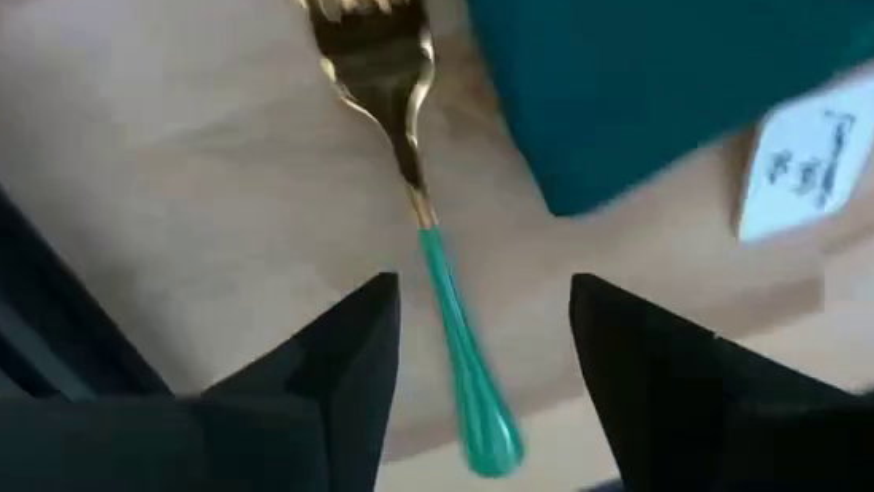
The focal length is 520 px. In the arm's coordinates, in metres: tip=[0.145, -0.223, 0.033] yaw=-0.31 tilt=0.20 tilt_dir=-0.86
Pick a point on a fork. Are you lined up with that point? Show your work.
Fork: pixel (397, 144)
Spot straight below the gripper: (452, 202)
Error right in the picture ≈ -0.017 m
Error up in the picture ≈ 0.022 m
Picture right, in the arm's axes = (cos(yaw), sin(yaw)) = (cos(-0.31), sin(-0.31)) = (0.952, -0.305)
Picture up, in the arm's axes = (-sin(yaw), cos(yaw)) = (0.305, 0.952)
Move = error right * picture right + error up * picture up = -0.017 * (0.952, -0.305) + 0.022 * (0.305, 0.952) = (-0.009, 0.026) m
New position = tip + move = (0.145, -0.223) + (-0.009, 0.026) = (0.136, -0.197) m
Distance to move = sqrt((-0.009)^2 + 0.026^2) = 0.028 m
Lined up (within 0.02 m)? 0.028 >= 0.02, so no
